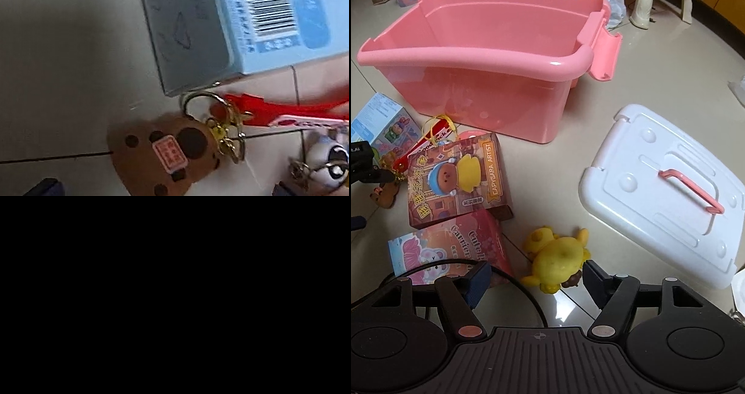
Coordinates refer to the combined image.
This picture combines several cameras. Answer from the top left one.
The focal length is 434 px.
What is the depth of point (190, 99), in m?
0.194
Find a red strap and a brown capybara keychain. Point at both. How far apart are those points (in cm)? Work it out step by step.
Red strap: pixel (274, 108), depth: about 19.7 cm
Brown capybara keychain: pixel (166, 163), depth: about 16.4 cm
Gap in the image plane: about 5.3 cm
Depth gap = 19.7 - 16.4 = 3.3 cm
Distance = sqrt(gap in the image plane^2 + depth gap^2) = sqrt(5.3^2 + 3.3^2) = 6.2 cm
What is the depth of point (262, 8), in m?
0.136
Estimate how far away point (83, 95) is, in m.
0.185
